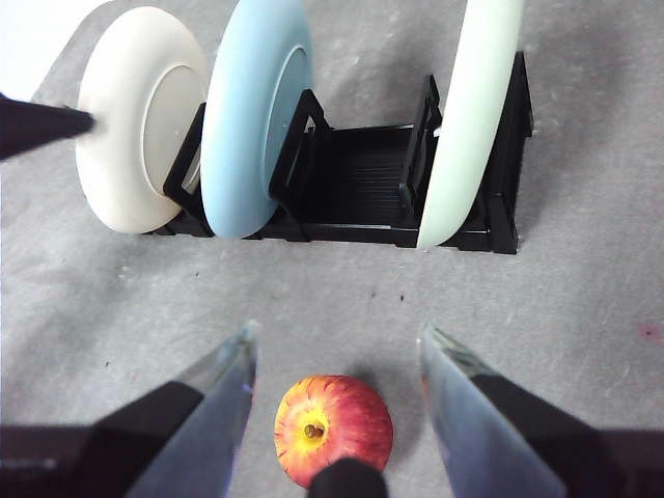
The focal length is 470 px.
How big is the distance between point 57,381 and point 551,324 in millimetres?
463

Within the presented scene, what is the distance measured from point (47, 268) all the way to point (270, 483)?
0.415 metres

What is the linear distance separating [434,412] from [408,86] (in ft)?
1.321

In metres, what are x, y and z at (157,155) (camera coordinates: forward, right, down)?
(0.415, -0.162, -0.082)

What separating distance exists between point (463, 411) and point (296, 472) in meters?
0.202

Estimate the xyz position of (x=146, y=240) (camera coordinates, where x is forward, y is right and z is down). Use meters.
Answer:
(0.521, -0.215, -0.008)

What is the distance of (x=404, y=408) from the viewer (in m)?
0.324

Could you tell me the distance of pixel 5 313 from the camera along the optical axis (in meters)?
0.567

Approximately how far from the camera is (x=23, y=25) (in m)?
0.858

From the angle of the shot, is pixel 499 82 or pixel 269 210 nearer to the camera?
pixel 499 82

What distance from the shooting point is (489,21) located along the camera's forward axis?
0.664 feet

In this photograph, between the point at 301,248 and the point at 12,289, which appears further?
the point at 12,289

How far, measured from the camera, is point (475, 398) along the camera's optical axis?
0.095 metres

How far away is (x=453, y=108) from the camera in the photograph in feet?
0.694

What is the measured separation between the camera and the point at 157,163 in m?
0.418

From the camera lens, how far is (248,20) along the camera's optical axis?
28.2 centimetres

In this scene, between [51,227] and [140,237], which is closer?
[140,237]

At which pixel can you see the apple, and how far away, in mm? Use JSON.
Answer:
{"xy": [333, 425], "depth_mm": 271}
